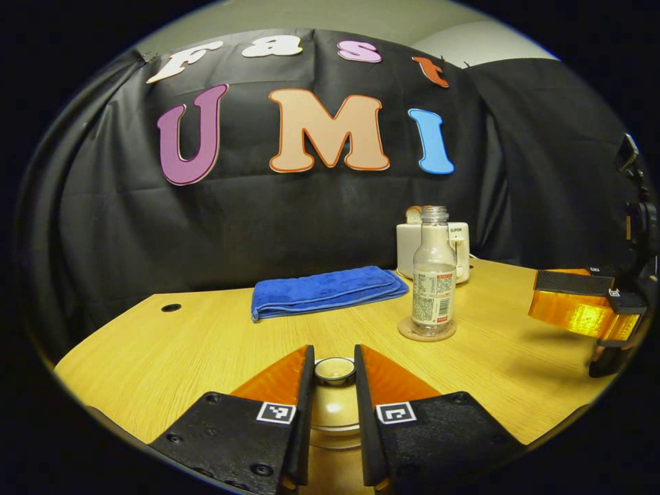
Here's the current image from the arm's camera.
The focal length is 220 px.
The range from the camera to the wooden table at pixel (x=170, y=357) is eight inches.
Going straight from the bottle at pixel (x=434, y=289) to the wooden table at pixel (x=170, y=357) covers fifteen inches.
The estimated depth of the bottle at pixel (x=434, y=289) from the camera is nine inches.
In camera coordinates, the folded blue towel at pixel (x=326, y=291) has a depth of eighteen inches.
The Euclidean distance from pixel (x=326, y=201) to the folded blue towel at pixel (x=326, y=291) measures eleven inches.
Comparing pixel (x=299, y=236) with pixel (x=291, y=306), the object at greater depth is pixel (x=299, y=236).
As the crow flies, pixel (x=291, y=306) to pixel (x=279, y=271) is eight inches.
